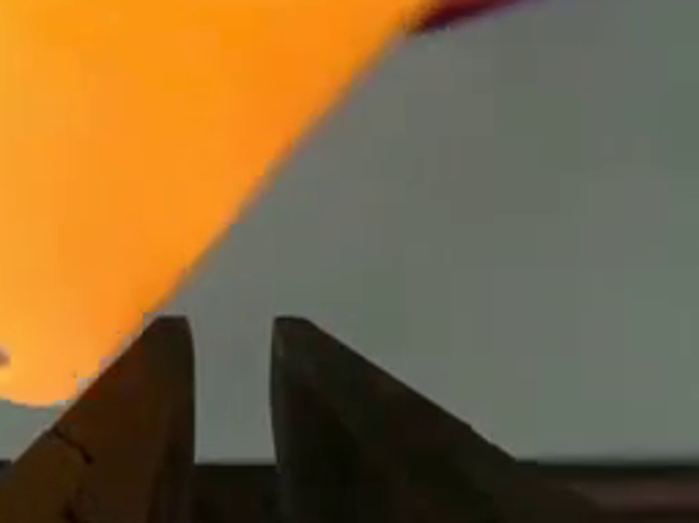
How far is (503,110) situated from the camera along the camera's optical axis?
6.32 inches

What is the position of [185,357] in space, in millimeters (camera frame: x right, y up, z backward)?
(-17, -10, -92)

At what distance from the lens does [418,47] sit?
15.1 cm

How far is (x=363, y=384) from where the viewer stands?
0.088 metres

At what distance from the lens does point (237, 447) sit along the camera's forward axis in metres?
0.198

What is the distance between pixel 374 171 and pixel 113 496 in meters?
0.109

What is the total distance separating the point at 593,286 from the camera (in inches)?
7.27

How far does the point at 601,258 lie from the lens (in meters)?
0.181

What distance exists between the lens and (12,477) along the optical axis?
0.208 feet

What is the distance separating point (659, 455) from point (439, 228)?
7.9 cm

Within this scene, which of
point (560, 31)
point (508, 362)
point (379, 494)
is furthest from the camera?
point (508, 362)

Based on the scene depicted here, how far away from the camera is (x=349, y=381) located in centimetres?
8.9

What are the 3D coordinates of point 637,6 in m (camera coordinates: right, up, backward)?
(0.045, 0.041, -0.152)

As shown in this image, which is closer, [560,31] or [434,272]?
[560,31]

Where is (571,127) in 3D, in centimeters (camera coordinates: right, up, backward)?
(3.7, 2.4, -16.4)

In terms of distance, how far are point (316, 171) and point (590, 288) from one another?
0.195ft

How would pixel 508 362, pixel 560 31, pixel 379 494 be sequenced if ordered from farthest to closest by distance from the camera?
pixel 508 362, pixel 560 31, pixel 379 494

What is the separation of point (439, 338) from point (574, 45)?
0.208 ft

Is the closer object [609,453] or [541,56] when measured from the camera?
[541,56]

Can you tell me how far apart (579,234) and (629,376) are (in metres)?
0.039

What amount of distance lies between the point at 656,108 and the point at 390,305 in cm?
5.9

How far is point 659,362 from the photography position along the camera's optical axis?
7.82 inches

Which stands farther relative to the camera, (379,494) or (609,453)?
(609,453)
